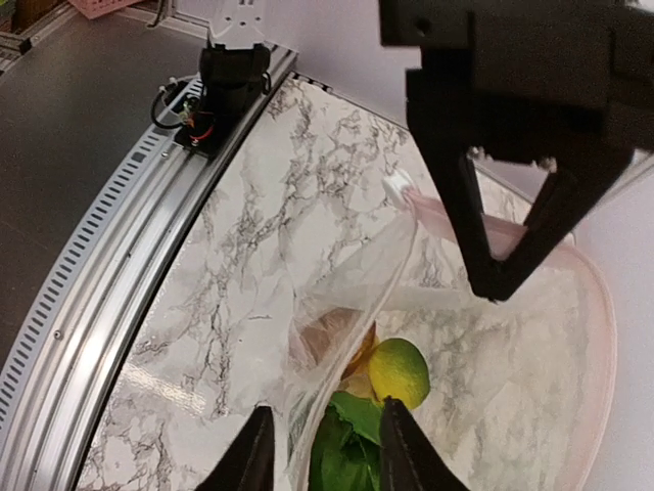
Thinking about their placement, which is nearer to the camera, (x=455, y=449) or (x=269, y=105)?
(x=455, y=449)

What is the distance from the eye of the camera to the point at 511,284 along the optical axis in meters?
0.119

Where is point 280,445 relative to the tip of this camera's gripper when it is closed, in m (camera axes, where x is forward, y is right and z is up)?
(0.250, -0.043, -0.171)

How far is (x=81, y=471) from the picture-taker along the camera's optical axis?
264 mm

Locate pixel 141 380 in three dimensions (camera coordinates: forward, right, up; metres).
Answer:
(0.330, -0.192, -0.148)

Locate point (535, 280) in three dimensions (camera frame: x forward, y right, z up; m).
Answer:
(0.563, 0.400, -0.069)

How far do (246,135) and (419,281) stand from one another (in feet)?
1.096

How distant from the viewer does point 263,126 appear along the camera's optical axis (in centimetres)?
52.4

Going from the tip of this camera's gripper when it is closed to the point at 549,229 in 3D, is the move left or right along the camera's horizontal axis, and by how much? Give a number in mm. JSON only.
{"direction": "right", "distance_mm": 72}

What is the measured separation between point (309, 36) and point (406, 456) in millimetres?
692

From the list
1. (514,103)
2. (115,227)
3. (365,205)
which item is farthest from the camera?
(365,205)

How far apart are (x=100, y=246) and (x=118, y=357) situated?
13.7cm

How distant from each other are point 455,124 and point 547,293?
0.627m

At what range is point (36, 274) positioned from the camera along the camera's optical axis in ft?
1.089

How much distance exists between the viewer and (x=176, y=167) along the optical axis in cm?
44.9

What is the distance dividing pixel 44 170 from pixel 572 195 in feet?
1.827

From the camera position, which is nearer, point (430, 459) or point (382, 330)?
point (430, 459)

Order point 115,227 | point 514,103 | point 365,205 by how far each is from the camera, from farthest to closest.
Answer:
1. point 365,205
2. point 115,227
3. point 514,103

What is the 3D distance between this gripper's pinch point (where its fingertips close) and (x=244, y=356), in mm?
304

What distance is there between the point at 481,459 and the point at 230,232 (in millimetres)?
467

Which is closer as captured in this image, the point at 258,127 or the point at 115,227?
the point at 115,227

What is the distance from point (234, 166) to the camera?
47.6cm

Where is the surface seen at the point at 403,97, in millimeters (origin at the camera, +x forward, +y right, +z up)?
(639, 165, 285)

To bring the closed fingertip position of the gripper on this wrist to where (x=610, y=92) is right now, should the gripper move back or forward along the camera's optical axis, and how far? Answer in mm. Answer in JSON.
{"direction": "back", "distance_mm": 48}

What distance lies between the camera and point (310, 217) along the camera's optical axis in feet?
1.567

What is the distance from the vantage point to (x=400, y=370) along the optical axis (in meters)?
0.297

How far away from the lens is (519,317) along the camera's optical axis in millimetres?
516
